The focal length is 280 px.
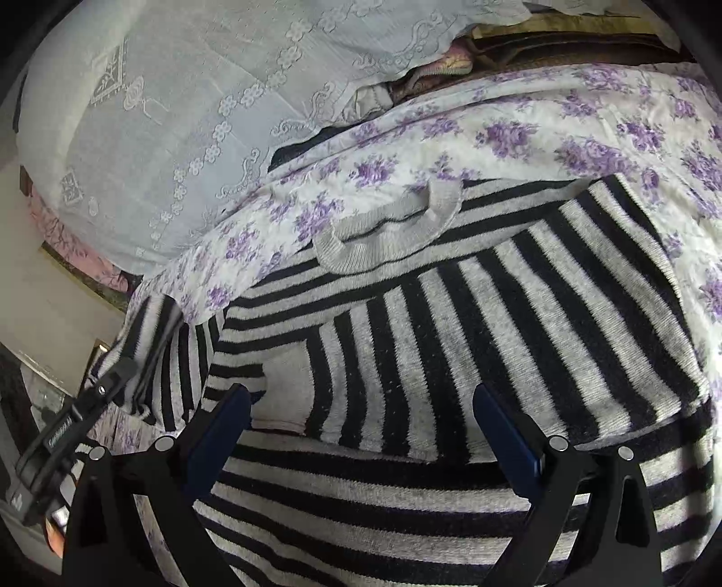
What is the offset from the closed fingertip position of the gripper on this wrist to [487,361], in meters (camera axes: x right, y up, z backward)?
(0.063, 0.009, -0.002)

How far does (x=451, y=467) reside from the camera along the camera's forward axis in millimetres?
108

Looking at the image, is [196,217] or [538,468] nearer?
[538,468]

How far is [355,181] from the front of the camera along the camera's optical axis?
30.6 cm

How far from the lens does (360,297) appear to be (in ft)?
0.726

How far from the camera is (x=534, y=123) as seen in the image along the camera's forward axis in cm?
18.1

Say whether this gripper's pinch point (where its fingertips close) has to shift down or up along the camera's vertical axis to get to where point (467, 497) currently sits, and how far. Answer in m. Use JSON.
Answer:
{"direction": "down", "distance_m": 0.048}

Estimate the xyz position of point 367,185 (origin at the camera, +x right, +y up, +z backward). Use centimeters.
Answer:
(0.6, 13.7, -29.4)

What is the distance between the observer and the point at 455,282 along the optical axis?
0.549 feet

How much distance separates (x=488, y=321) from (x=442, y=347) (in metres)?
0.030

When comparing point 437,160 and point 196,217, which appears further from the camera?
point 196,217

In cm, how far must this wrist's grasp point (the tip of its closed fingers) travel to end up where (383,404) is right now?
3.0

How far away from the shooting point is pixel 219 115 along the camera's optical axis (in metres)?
0.418

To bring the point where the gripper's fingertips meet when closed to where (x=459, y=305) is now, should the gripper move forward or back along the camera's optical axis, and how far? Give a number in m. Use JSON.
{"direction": "forward", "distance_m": 0.030}

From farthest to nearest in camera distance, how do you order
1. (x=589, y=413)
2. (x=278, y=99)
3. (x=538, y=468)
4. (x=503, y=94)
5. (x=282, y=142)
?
(x=282, y=142) > (x=278, y=99) > (x=503, y=94) > (x=589, y=413) > (x=538, y=468)

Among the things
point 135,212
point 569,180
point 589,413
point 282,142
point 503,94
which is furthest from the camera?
point 135,212

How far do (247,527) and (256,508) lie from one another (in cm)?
2.2

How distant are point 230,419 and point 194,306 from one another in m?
0.395

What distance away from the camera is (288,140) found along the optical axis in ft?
1.575

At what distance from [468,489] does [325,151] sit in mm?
416

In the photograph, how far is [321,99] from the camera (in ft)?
1.294

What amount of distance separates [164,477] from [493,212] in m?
0.235

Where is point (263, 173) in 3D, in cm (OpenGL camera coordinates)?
(-22.2, 29.9, -54.4)

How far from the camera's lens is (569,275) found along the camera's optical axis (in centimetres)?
12.6

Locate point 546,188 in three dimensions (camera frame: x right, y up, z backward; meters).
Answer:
(0.144, 0.093, -0.169)

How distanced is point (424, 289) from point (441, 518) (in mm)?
136

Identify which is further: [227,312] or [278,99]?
[278,99]
